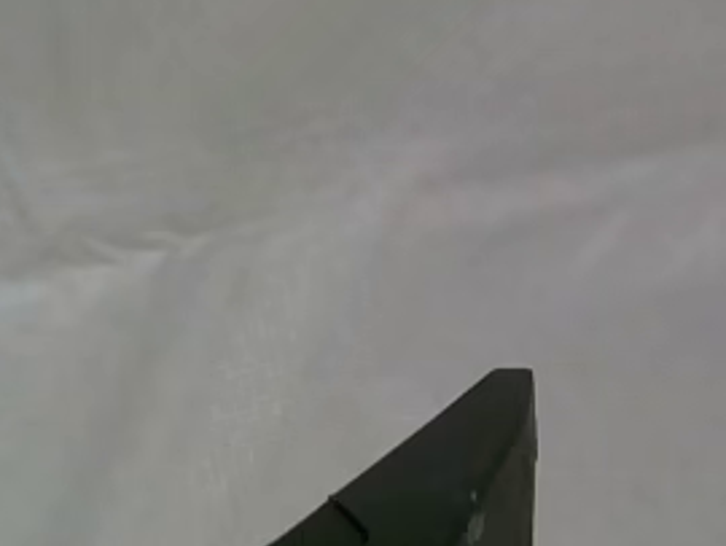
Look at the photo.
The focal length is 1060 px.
Input: Can you tell how far the spot at (689, 472) is from the camera, in centimetres?
Output: Depth: 23.5 cm.
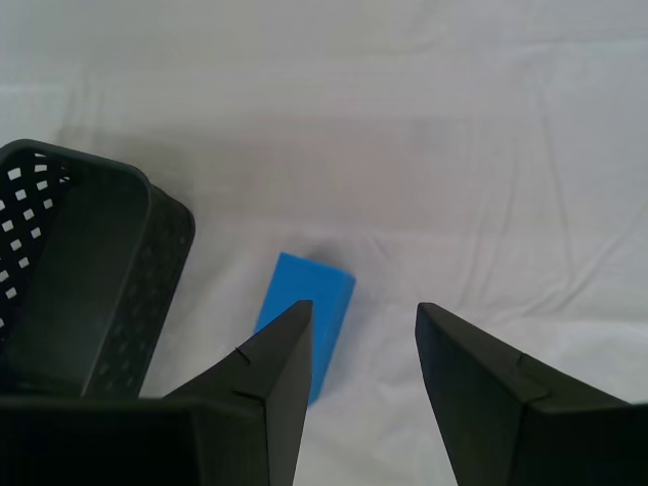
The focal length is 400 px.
Input: Can you tell how far the spot at (412, 97) is from the camera, in centimetres?
Output: Depth: 26.9 cm.
